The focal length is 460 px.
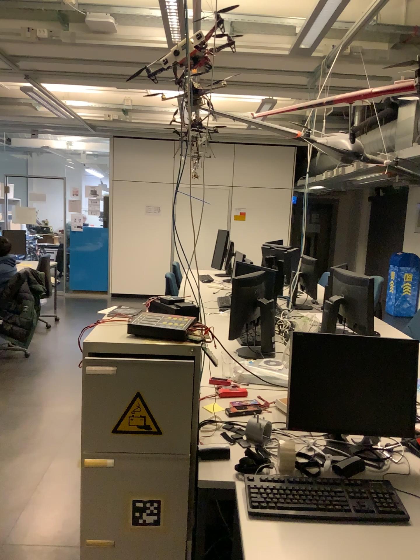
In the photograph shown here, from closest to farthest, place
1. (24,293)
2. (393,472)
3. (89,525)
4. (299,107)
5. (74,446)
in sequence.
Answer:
(393,472) < (89,525) < (299,107) < (74,446) < (24,293)

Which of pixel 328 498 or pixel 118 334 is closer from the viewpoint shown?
pixel 328 498

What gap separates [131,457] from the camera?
1.60m

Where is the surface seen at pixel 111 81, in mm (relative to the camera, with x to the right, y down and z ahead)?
(-899, -1776, 4281)

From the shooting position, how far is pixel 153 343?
1.63 m

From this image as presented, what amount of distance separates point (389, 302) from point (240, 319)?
1.85m

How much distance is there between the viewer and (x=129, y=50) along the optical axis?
150 inches

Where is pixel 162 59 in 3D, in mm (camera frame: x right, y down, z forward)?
(-390, -1770, 3830)

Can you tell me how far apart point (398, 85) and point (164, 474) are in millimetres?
1639

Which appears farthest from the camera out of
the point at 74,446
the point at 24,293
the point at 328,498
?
the point at 24,293

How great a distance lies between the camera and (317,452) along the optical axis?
1623 millimetres

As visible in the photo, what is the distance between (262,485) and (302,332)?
0.62m

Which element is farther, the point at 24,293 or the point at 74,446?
the point at 24,293

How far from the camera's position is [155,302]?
202 cm

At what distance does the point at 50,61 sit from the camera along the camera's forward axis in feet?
13.3

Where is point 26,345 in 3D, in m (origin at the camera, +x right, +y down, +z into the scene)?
(-1.89, 0.74, 4.79)

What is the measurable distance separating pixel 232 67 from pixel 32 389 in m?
3.23

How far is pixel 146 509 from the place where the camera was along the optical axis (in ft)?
5.34

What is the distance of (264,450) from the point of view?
1.60m

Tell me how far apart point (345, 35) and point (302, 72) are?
31.9 inches

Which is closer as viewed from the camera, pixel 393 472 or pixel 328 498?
pixel 328 498

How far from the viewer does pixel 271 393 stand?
2.16m

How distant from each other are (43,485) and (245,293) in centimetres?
156
